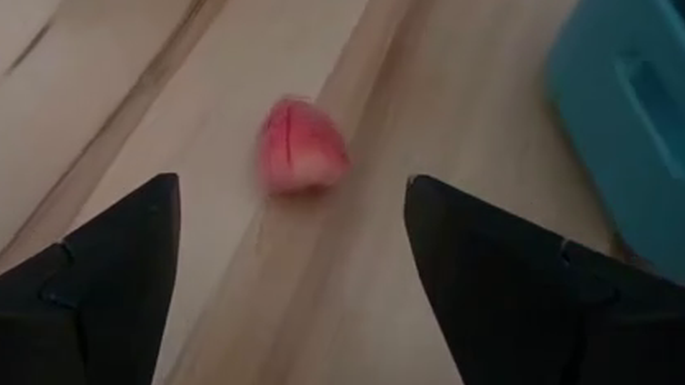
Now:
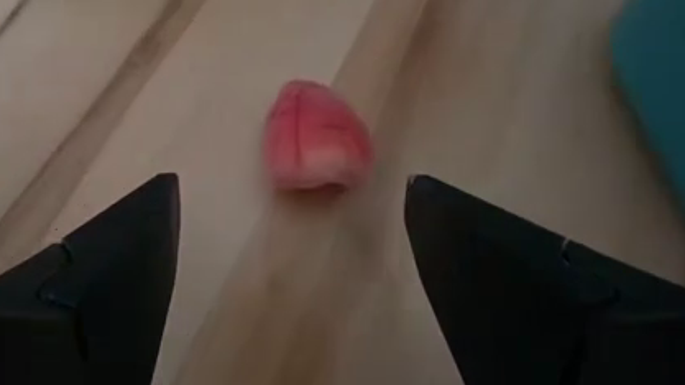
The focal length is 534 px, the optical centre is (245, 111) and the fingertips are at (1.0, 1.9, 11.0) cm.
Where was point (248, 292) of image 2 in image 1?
[240, 290]
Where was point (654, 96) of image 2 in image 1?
[579, 115]
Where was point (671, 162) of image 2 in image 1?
[594, 171]
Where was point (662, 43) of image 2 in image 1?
[583, 73]
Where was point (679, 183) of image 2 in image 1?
[601, 189]
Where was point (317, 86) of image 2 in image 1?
[304, 102]
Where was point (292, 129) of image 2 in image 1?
[284, 138]
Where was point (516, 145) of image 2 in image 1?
[470, 154]
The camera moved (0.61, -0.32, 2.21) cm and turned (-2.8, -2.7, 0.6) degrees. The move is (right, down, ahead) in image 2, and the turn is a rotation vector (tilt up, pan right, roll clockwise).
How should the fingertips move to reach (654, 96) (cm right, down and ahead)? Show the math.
In image 1: (579, 115)
Lens distortion: small
Without the rotation = (579, 115) rotated by (2.8, 2.7, -0.6) degrees = (615, 85)
Shift in x = 615 − 654 = -39 px
Pixels from centre = 615 − 245 = 370 px
Depth = (focal length × move right − pixels from centre × move ahead) ÷ shift = (534 × 0.61 − 370 × 2.21) ÷ (-39) = (325.74 − 817.7) ÷ (-39) = -491.96 ÷ (-39) = 12.6 cm
Right of the camera ≈ 9.8 cm
Down from the camera ≈ -0.4 cm
From the fingertips = (right, down, depth) − fingertips = (9.8, -0.4, 12.6) − (1.0, 1.9, 11.0) = (8.8, -2.3, 1.6) cm
Would the fingertips close on that exact spot? no
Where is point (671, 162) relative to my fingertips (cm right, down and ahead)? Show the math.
In image 1: (594, 171)
Lens distortion: small
Without the rotation = (594, 171) rotated by (2.8, 2.7, -0.6) degrees = (630, 142)
Shift in x = 630 − 671 = -41 px
Pixels from centre = 630 − 245 = 385 px
Depth = (focal length × move right − pixels from centre × move ahead) ÷ shift = (534 × 0.61 − 385 × 2.21) ÷ (-41) = (325.74 − 850.85) ÷ (-41) = -525.11 ÷ (-41) = 12.8 cm
Right of the camera ≈ 10.4 cm
Down from the camera ≈ 1.2 cm
From the fingertips = (right, down, depth) − fingertips = (10.4, 1.2, 12.8) − (1.0, 1.9, 11.0) = (9.4, -0.7, 1.8) cm
Would the fingertips close on that exact spot? no
